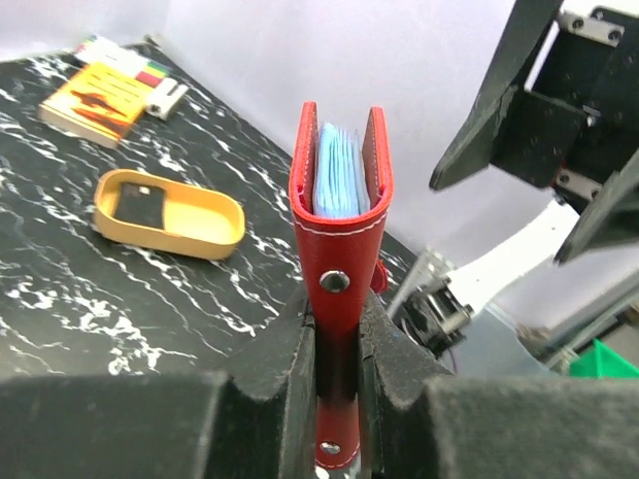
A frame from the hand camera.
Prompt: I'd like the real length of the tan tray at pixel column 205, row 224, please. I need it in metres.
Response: 0.19 m

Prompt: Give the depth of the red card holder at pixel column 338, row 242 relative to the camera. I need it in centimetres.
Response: 10 cm

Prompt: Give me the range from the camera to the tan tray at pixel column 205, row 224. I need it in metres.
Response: 0.65 m

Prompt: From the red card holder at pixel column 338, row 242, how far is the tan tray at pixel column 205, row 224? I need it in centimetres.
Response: 59 cm

